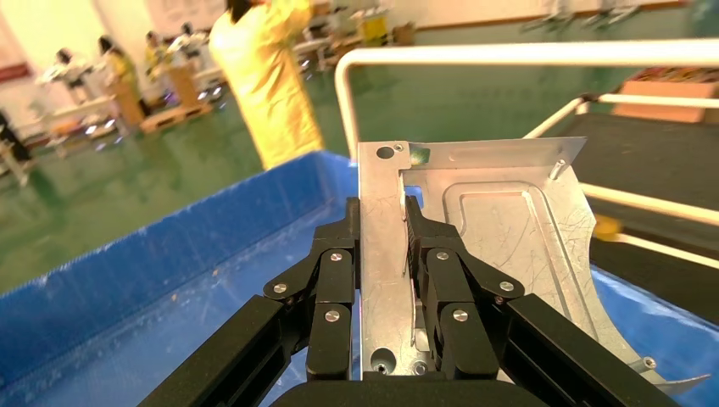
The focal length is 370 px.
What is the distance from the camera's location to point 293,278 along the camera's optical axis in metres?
0.112

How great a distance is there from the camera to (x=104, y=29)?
3.910 metres

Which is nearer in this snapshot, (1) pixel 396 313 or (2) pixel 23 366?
(1) pixel 396 313

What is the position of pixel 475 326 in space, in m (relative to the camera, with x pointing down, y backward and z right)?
(0.029, -0.089, 0.028)

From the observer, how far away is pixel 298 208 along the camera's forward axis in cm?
51.1

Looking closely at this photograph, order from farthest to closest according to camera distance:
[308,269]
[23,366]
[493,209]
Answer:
[23,366] > [493,209] > [308,269]

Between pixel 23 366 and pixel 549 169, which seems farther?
pixel 23 366

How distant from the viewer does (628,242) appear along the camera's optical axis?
1.532ft

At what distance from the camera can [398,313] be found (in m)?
0.134

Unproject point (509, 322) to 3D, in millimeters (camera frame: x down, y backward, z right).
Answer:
(31, -100, 40)

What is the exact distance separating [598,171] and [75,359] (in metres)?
1.231

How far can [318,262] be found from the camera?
4.80 inches

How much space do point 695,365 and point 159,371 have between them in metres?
0.435

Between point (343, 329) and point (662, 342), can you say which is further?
point (662, 342)

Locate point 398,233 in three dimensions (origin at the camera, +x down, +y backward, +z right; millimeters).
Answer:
(11, -154, 16)

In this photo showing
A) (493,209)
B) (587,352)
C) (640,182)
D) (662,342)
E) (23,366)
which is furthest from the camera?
(640,182)

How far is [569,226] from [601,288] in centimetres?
15.5

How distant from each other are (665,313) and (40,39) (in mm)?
5138

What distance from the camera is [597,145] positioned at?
1.199 m

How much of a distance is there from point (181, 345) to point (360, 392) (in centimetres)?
36.2

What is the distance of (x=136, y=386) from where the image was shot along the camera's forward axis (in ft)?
1.097

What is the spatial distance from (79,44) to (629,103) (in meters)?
4.843

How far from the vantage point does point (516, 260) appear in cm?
17.4
